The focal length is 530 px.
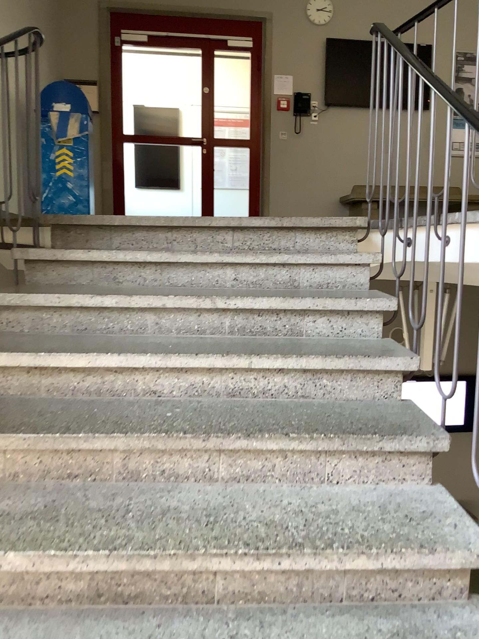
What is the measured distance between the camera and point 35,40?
2811mm

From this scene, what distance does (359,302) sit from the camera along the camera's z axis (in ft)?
7.21

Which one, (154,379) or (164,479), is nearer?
(164,479)

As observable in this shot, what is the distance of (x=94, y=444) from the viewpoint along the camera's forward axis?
1.52m

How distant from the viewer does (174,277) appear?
2.37 meters

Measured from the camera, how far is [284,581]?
1.26 m

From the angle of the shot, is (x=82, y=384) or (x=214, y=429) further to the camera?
(x=82, y=384)

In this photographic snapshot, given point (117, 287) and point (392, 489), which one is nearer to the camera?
point (392, 489)

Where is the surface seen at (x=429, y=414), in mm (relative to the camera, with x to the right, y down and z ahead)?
(580, 310, 1615)

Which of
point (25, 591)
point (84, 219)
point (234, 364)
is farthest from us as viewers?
point (84, 219)

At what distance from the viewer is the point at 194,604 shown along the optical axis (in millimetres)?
1263

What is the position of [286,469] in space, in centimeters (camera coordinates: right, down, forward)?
(14, 45, 153)

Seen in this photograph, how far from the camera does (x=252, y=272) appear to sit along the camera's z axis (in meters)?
2.40

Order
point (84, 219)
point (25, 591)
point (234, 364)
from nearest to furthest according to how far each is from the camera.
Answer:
point (25, 591) → point (234, 364) → point (84, 219)

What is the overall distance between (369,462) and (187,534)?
0.58 meters

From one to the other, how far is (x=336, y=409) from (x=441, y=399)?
1.04 feet

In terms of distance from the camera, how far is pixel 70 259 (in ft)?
8.14

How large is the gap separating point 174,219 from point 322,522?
1718mm

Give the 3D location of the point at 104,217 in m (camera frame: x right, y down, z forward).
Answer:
(-0.68, -0.48, 2.70)

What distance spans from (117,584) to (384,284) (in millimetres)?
1554

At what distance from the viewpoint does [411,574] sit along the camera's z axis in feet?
4.16

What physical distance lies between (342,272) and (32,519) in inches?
62.9

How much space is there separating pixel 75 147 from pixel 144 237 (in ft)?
6.73
